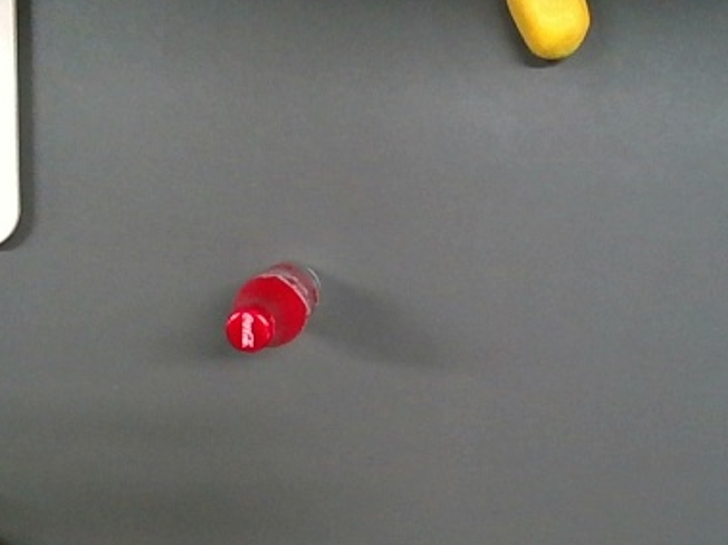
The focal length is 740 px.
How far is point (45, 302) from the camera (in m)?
0.636
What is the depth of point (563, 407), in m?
0.644
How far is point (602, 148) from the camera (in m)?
0.604
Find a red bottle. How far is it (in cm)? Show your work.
Location: (275, 302)
Endpoints: (238, 291), (303, 324)
Apparent size = sqrt((303 - 238)**2 + (324 - 291)**2) = 73 px
Actual size ~ 4.8 cm
Distance = focal length * actual size / apparent size = 740 * 4.8 / 73 = 48.7 cm
